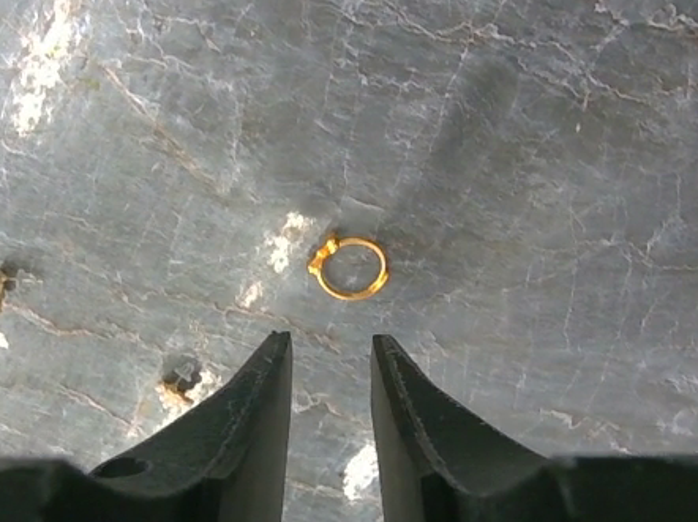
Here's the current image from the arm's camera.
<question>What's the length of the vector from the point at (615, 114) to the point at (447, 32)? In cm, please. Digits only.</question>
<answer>5.1</answer>
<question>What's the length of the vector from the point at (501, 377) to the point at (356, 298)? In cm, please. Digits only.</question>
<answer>5.9</answer>
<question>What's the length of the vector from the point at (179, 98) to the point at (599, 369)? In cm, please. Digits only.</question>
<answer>15.9</answer>
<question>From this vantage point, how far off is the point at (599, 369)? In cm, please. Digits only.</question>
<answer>20.9</answer>
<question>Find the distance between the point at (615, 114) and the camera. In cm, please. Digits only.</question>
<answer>16.8</answer>
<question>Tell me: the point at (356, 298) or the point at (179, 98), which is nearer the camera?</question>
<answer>point at (179, 98)</answer>
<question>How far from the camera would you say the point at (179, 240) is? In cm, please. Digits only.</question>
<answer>18.8</answer>
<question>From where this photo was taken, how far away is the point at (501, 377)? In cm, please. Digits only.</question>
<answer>21.1</answer>
